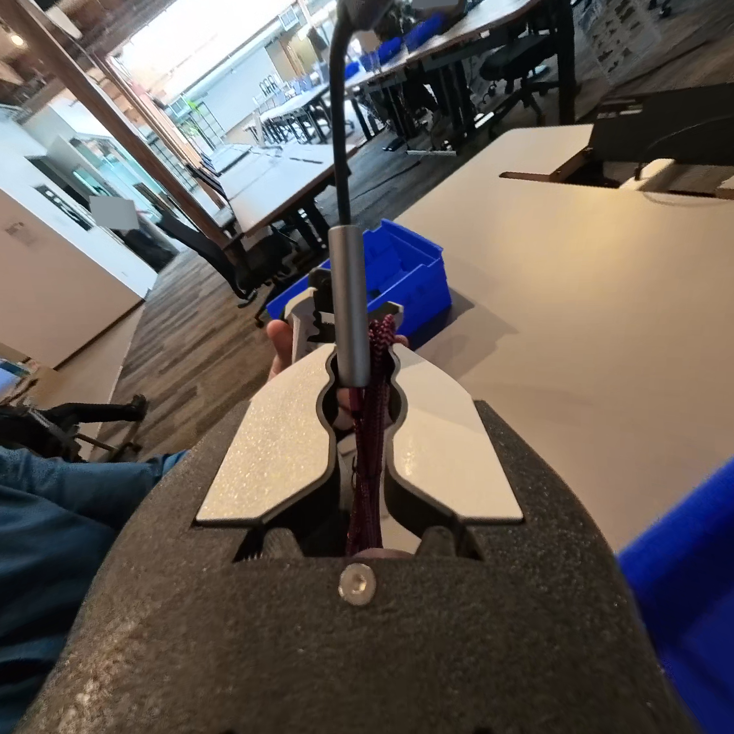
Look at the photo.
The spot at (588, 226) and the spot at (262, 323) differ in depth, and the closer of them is the spot at (588, 226).
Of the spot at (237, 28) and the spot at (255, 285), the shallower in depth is the spot at (255, 285).
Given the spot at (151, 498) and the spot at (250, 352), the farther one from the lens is the spot at (250, 352).
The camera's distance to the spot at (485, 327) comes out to 0.44 m.
